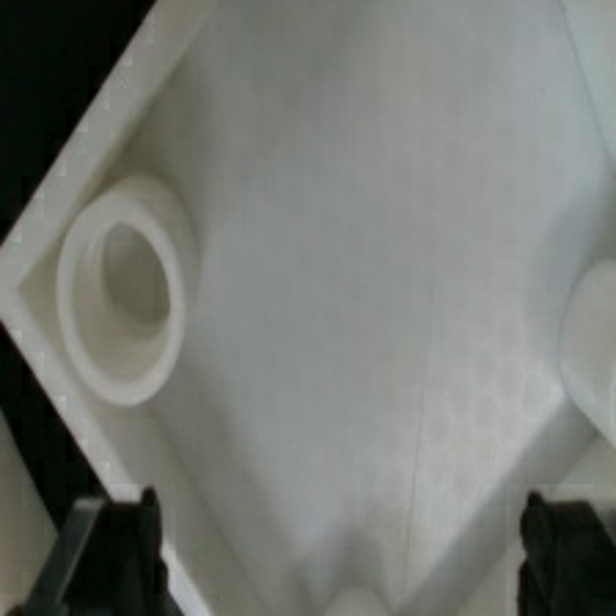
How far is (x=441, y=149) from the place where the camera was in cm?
14.2

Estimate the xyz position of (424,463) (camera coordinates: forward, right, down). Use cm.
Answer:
(16.1, 4.2, 3.3)

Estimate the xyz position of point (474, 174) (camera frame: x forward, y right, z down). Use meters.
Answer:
(0.145, 0.054, -0.024)

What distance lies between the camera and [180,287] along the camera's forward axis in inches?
4.59

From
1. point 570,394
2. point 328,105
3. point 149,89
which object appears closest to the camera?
point 149,89

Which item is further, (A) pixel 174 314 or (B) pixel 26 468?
(B) pixel 26 468

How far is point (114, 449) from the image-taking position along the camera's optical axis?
12.8 centimetres

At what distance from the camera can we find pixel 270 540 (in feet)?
0.53

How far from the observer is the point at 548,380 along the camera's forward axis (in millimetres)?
159

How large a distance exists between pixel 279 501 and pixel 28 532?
3.34 inches

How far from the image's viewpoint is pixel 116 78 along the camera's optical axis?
11.2 centimetres

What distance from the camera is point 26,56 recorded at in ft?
0.42

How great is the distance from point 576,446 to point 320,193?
112 millimetres

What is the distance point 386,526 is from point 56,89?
138 millimetres

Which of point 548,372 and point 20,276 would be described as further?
point 548,372

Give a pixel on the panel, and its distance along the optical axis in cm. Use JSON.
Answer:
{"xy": [345, 303], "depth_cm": 14.8}

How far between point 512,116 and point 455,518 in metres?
0.09

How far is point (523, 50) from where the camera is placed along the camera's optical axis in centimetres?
13.9
